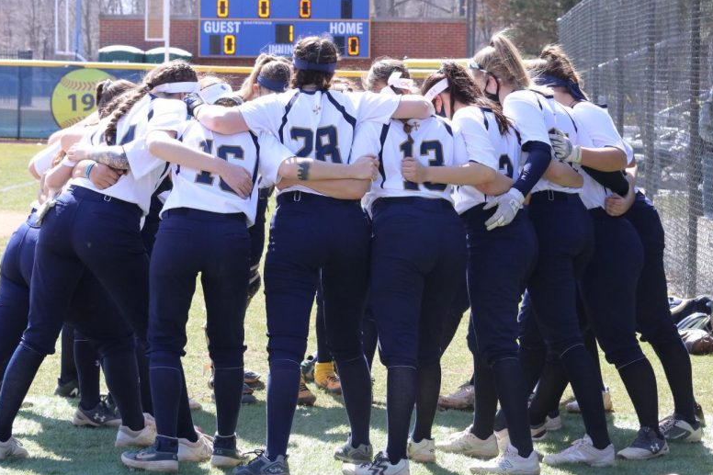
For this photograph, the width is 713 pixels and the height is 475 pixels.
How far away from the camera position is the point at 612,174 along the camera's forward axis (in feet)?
32.3

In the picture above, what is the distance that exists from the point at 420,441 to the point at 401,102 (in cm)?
173

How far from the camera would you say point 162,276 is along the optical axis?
8.63 metres

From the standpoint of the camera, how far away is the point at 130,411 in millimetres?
9814

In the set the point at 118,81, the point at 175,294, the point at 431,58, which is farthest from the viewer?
the point at 431,58

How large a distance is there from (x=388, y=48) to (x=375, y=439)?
190 ft

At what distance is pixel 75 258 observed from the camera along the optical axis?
9.22m

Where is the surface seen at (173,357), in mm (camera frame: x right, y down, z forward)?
(-789, 518, 8916)

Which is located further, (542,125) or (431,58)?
(431,58)

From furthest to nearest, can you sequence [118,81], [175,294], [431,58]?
[431,58]
[118,81]
[175,294]

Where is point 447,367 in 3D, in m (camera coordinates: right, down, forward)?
(0.62, 0.89, 14.19)

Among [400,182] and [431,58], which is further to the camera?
[431,58]

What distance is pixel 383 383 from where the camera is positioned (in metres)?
13.1

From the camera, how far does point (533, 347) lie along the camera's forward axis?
416 inches

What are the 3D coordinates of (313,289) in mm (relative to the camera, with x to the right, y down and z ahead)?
(-183, 225, 8883)

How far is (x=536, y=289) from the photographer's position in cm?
947

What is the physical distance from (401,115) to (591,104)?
1442 millimetres

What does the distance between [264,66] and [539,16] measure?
2235 inches

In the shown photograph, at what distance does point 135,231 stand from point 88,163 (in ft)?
1.24

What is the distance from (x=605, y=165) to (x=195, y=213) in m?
2.07

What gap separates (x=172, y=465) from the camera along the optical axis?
892 centimetres

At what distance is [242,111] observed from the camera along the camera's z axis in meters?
8.71

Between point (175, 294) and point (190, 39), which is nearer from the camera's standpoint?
point (175, 294)
